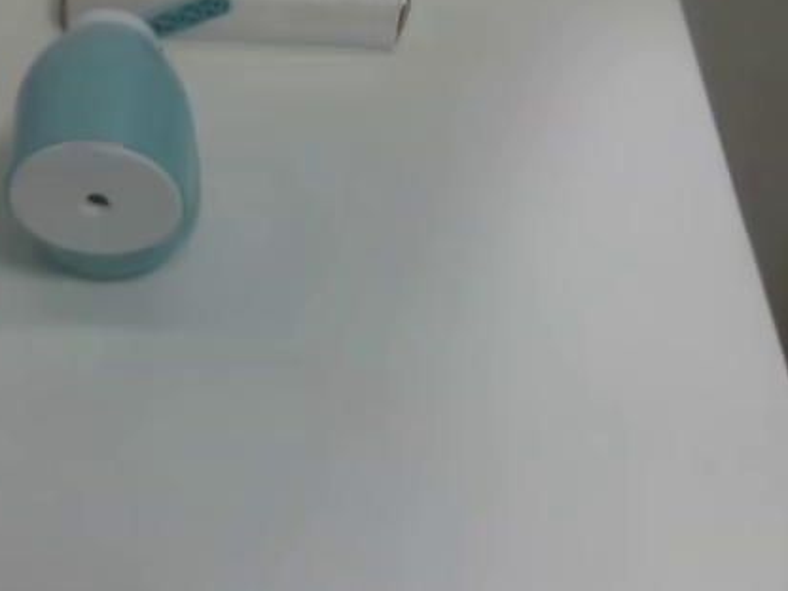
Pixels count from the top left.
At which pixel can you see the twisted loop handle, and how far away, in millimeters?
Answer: There isn't a twisted loop handle in this view.
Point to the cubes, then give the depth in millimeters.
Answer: I'd need a view that shows the cubes, and this one doesn't.
